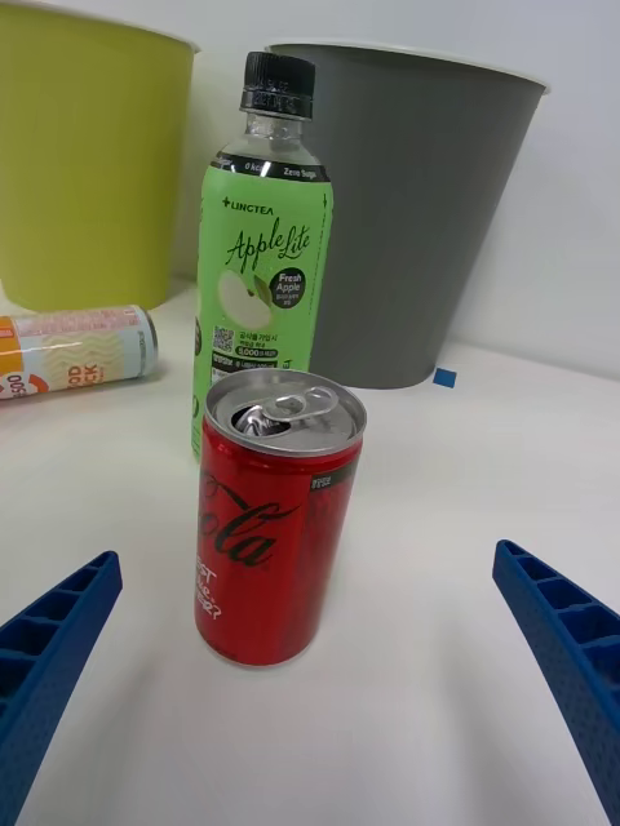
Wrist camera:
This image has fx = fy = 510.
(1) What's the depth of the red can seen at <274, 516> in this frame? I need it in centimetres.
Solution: Roughly 15.2 cm.
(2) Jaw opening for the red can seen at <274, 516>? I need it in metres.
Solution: Roughly 0.049 m.
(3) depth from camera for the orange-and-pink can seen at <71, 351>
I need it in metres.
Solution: Roughly 0.325 m.
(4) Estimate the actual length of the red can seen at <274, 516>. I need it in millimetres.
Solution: Roughly 113 mm.
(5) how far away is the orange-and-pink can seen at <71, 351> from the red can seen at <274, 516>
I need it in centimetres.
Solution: Roughly 23.4 cm.
